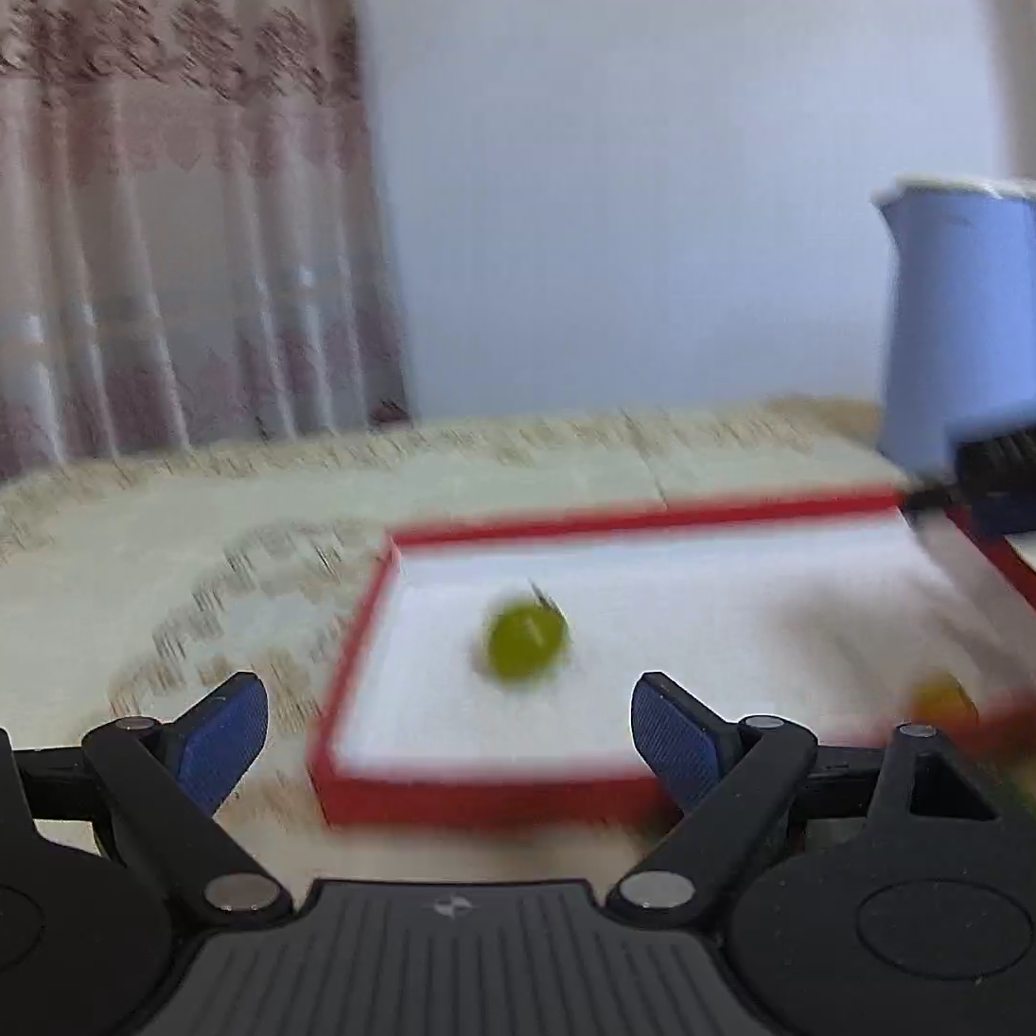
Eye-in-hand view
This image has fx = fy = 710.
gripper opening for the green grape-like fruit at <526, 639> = 3.8 cm
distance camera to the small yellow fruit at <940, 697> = 21.3 cm
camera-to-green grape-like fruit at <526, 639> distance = 28.8 cm
